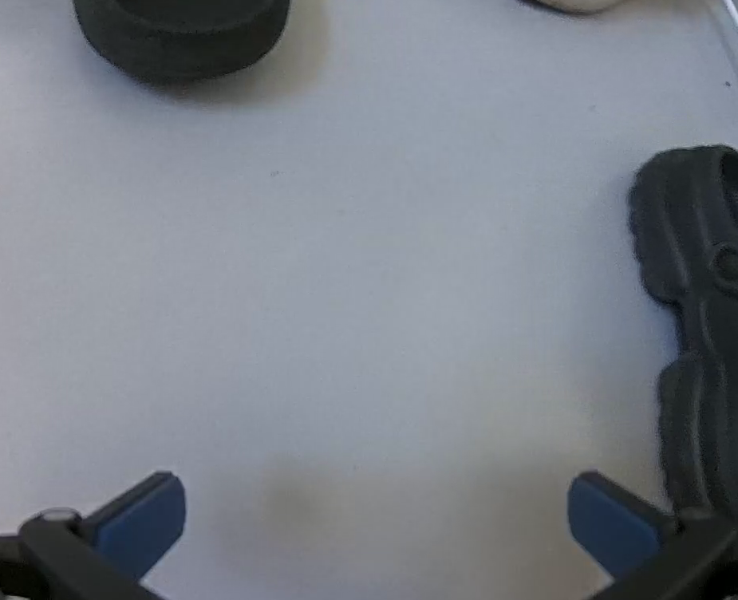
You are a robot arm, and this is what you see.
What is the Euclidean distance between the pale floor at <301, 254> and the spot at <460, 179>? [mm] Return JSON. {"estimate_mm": 90}
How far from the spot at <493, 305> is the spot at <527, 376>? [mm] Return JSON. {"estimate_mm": 35}
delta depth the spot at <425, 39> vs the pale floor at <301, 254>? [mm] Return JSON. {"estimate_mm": 62}
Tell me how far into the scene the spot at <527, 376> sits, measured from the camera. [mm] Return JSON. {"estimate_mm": 261}
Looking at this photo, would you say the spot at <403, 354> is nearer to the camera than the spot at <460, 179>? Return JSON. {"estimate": true}
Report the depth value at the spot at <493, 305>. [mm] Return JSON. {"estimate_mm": 263}
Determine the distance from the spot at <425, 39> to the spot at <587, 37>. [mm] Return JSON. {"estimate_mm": 145}
